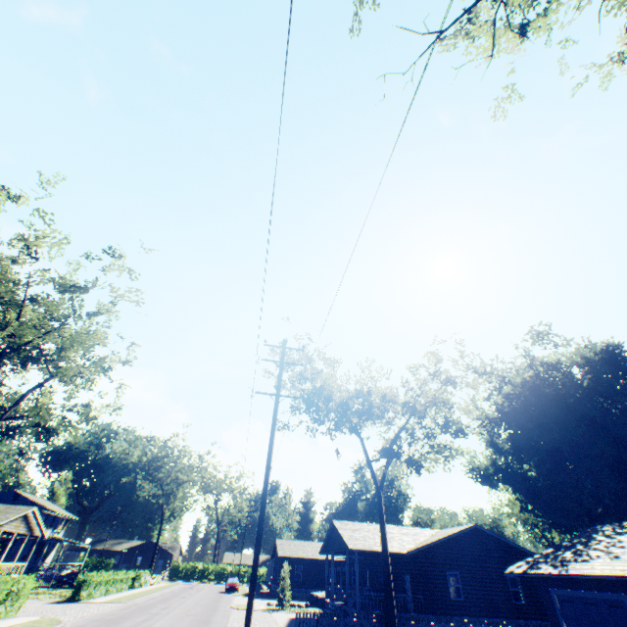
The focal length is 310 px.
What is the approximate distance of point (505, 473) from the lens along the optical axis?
3603 cm

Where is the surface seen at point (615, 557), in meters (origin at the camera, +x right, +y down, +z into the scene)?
(11.18, 9.04, 11.59)

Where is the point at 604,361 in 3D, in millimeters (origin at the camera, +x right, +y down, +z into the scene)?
(31842, 5298, 34250)

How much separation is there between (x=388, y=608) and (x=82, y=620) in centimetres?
1812

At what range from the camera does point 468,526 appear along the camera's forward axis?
2545 cm

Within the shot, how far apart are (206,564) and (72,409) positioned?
62.6 meters

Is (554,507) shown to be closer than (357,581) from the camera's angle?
No

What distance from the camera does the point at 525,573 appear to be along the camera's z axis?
13570 millimetres

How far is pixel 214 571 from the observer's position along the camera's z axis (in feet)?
221

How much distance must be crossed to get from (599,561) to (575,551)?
8.53 feet

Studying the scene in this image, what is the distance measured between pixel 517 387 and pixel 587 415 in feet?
21.6

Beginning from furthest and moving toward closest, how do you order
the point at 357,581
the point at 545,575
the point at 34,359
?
the point at 34,359 > the point at 357,581 > the point at 545,575

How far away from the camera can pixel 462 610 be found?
22531 millimetres

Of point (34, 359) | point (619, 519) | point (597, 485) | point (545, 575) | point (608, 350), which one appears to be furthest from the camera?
point (608, 350)

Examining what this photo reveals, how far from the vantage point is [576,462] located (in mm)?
34344

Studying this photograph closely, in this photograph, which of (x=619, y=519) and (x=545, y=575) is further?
(x=619, y=519)

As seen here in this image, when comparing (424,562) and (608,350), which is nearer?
(424,562)

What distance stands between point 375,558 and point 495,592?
11.4 meters

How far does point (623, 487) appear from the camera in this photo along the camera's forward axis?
31000mm

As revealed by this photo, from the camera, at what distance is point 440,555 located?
24.3 meters

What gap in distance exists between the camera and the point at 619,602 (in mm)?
11195

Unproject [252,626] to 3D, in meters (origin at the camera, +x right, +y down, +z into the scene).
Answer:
(-3.96, 20.23, 20.27)

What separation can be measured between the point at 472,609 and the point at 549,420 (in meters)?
19.8
